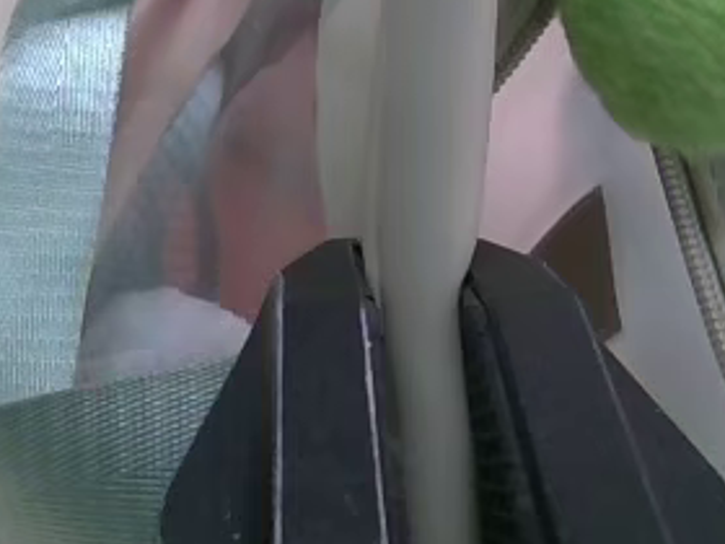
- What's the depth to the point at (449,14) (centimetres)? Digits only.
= 9.4
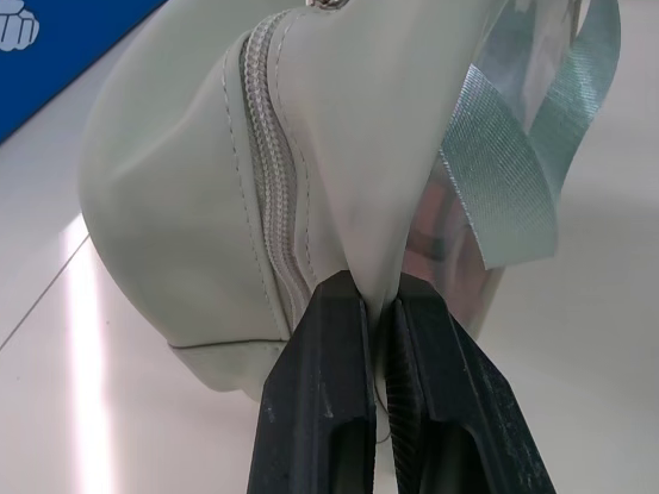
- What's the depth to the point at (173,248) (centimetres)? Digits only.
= 10.8
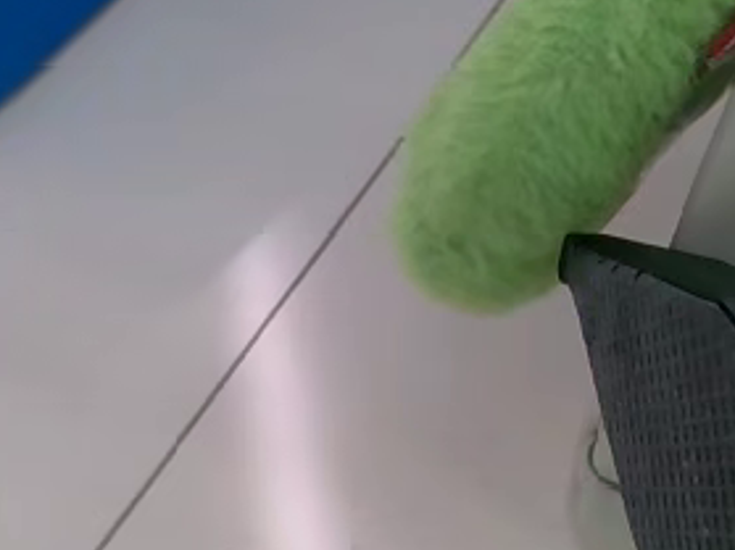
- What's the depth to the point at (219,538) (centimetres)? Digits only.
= 24.8
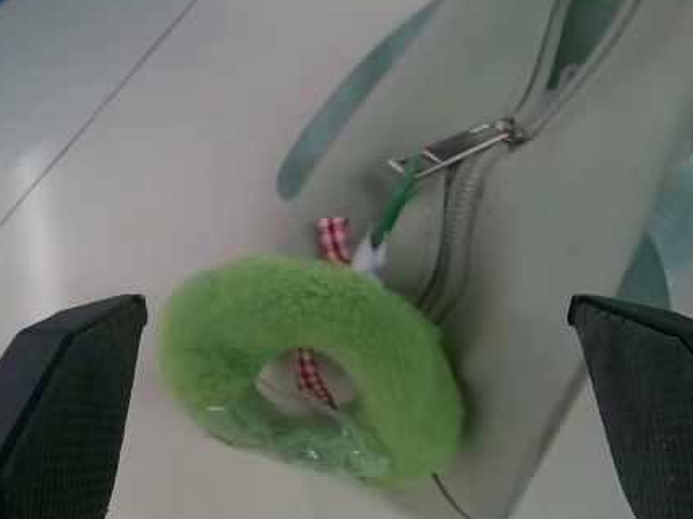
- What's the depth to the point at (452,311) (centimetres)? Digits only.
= 15.7
